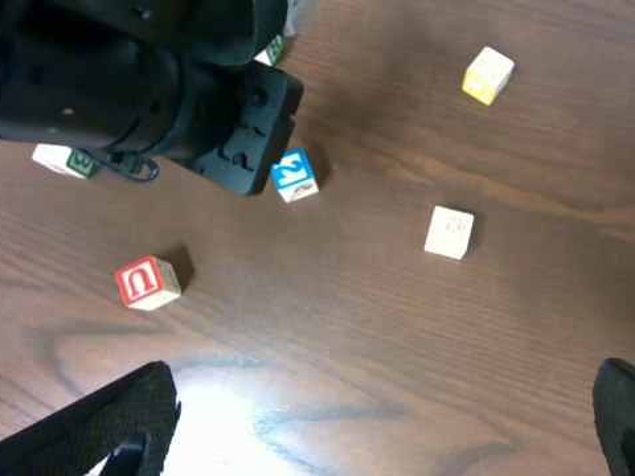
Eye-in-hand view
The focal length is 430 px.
Asked which side of the pale block @ (x=451, y=225) the red-printed block @ (x=148, y=283) is on, which answer would be the truth, right or left?
left
Which half of the frame is the better place to drop a tool that must not touch the red-printed block @ (x=148, y=283), right or left?
right
Suppose the pale block @ (x=451, y=225) is slid to the left in the camera's view while the gripper stays still. Relative to the gripper, is the pale block @ (x=451, y=225) moving toward it or away from it?
toward it
